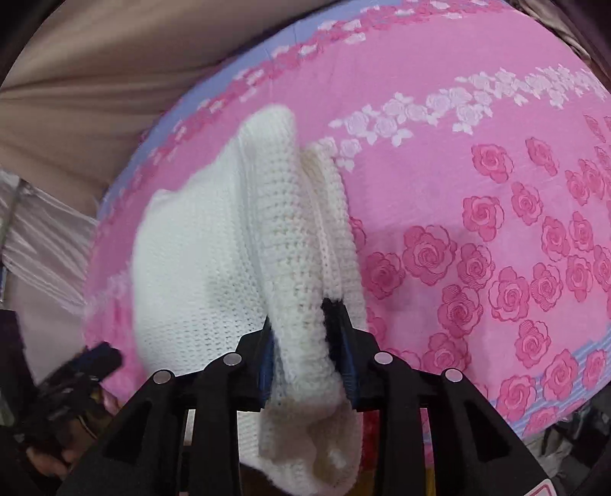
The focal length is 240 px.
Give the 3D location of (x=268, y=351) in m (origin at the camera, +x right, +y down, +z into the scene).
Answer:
(-0.016, 0.040, 0.090)

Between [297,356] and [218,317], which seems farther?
[218,317]

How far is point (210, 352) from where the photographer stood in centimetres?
13.8

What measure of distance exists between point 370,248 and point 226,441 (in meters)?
0.142

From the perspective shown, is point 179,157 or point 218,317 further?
point 179,157

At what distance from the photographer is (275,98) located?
10.32 inches

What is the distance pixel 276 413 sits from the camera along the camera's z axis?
9.4 centimetres

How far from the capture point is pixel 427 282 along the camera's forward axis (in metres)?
0.134

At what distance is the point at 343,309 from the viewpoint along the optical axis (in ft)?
0.352

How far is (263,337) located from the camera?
3.73 inches

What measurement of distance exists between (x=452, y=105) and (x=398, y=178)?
3.86 inches

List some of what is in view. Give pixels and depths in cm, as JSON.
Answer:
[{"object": "white knit garment", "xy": [214, 244], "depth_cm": 15.3}, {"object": "cover", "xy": [477, 160], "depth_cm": 13.2}]

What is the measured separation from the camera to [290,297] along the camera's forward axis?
10.2 cm

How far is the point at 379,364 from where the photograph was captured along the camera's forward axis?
0.073 m

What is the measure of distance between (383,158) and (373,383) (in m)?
0.161

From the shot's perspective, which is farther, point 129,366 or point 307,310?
point 129,366

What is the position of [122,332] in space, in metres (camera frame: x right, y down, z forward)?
(-0.338, 0.145, 0.318)

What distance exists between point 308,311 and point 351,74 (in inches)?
10.29
